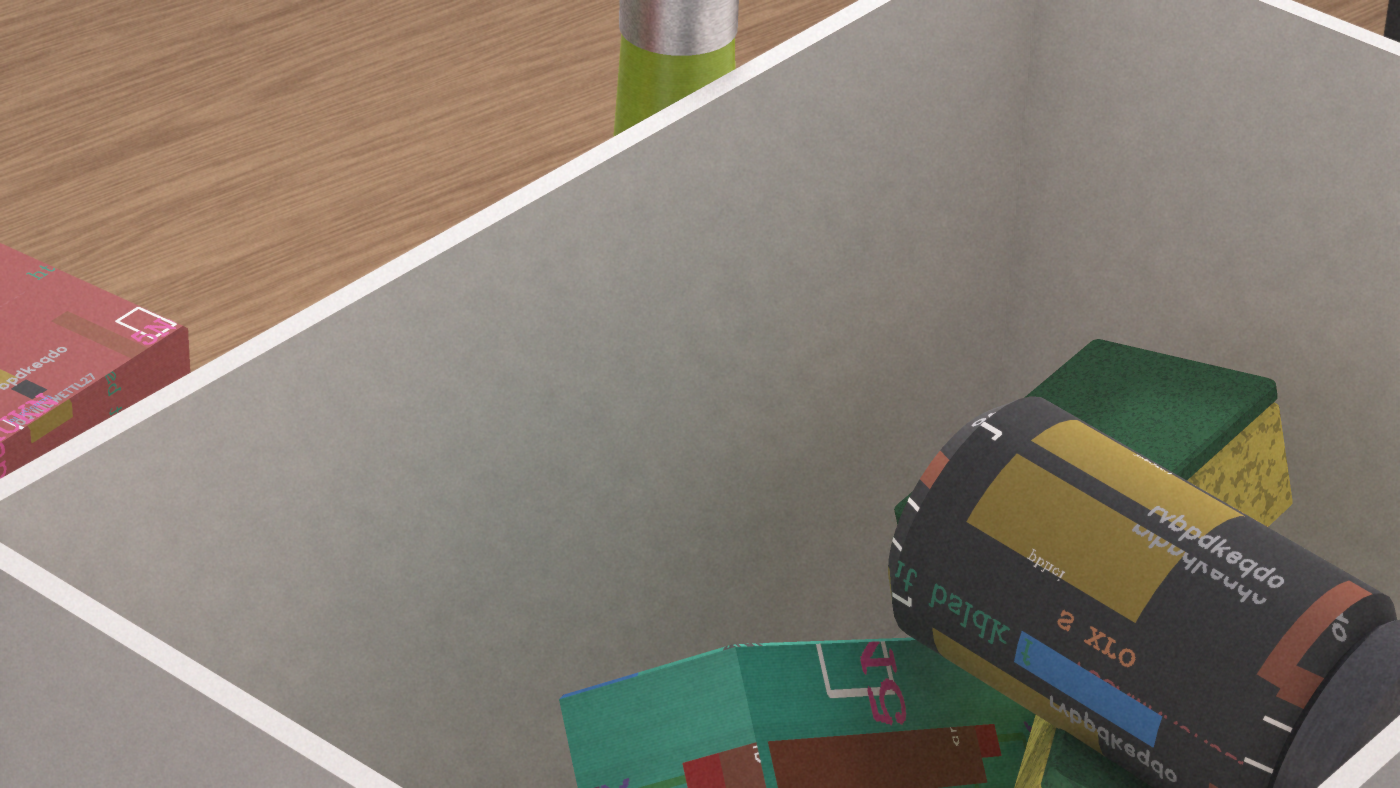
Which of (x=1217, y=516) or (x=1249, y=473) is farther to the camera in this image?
(x=1249, y=473)

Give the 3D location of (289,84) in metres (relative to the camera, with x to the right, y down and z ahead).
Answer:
(-0.350, -0.264, 3.244)

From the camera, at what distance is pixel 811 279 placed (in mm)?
986

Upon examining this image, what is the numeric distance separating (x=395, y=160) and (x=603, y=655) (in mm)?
2194

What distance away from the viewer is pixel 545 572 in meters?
0.94

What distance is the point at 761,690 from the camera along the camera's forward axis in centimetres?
80.8

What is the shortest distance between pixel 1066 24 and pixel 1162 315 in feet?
0.28

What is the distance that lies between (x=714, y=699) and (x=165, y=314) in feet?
7.16

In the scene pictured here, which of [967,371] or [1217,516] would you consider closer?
[1217,516]

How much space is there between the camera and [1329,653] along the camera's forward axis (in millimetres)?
788

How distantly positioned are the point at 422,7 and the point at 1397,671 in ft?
8.66

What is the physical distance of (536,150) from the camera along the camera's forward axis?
3.17 metres

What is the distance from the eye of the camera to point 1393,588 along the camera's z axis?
1022 millimetres

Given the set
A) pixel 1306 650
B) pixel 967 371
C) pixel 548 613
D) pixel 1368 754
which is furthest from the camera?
pixel 967 371

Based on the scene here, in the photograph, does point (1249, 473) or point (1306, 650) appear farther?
point (1249, 473)

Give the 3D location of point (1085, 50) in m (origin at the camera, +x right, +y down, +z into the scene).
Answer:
(0.103, -0.092, 1.014)

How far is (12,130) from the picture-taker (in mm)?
3166

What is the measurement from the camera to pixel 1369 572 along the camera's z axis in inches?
40.38

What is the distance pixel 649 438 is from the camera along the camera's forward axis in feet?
3.13

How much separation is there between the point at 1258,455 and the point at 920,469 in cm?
13.3

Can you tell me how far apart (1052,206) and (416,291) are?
0.822ft

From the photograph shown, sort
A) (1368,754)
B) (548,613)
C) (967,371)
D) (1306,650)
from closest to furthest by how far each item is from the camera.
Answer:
(1368,754), (1306,650), (548,613), (967,371)

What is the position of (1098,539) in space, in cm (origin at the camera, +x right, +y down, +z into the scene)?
(8.5, 3.1, 80.9)
